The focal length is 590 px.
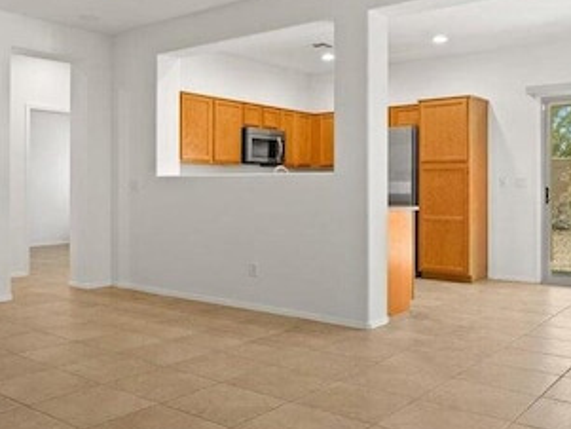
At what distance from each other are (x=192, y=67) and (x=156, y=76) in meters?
1.13

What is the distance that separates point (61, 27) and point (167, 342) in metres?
3.93

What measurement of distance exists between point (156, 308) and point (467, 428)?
3372 mm

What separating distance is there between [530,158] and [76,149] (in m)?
5.53

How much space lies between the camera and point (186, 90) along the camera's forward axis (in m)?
7.40

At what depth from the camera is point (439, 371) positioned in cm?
385

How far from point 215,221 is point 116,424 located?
328cm

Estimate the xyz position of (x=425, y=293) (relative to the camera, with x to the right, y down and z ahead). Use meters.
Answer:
(1.52, 0.86, 6.80)

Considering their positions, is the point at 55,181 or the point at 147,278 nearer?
the point at 147,278

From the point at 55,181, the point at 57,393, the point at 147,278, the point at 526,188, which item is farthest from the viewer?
the point at 55,181

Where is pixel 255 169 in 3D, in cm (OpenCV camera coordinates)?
(-47, -65, 852)

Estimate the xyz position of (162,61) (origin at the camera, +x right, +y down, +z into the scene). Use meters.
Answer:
(-1.39, -1.70, 6.45)

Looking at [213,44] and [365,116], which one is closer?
[365,116]

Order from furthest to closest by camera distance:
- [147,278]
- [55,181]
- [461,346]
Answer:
1. [55,181]
2. [147,278]
3. [461,346]

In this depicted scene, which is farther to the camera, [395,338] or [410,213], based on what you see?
[410,213]

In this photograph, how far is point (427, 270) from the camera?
7.94 meters

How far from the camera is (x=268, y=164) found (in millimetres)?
8406

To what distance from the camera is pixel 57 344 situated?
166 inches

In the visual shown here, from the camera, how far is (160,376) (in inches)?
141

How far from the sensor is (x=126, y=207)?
6.72 metres

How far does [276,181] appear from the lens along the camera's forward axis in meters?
5.54

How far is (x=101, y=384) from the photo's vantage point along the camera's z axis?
11.1 feet

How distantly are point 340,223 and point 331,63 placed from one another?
425 cm
